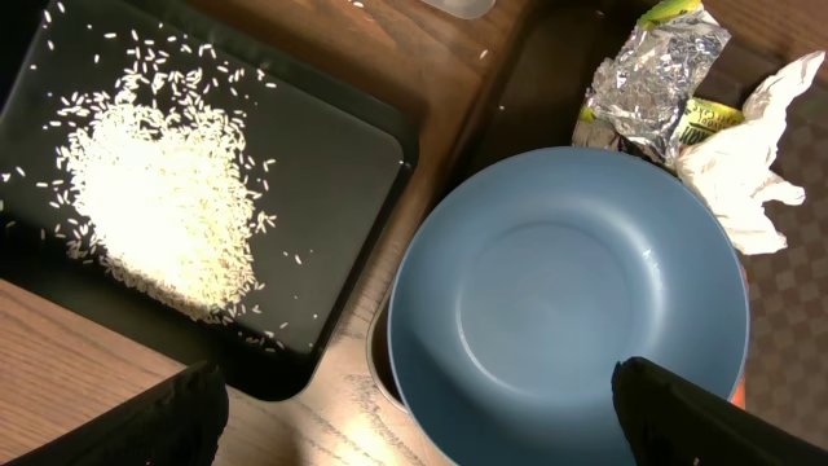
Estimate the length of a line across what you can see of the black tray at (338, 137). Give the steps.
Physical span ≈ 20.0 cm
Opposite edges: (101, 323), (237, 31)
Apparent span = √((237 - 101)² + (323 - 31)²) = 322 px
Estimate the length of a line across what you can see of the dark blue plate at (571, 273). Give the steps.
Physical span ≈ 19.7 cm
Opposite edges: (392, 305), (747, 308)
Apparent span = √((747 - 392)² + (308 - 305)²) = 355 px
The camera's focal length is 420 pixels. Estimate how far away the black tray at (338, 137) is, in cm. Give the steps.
Depth = focal length · physical span / apparent span = 420 · 20.0 / 322 = 26.1 cm
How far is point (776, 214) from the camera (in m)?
0.277
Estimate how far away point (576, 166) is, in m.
0.238
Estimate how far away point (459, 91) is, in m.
0.272
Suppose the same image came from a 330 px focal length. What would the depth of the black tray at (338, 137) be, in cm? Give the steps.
Depth = focal length · physical span / apparent span = 330 · 20.0 / 322 = 20.5 cm
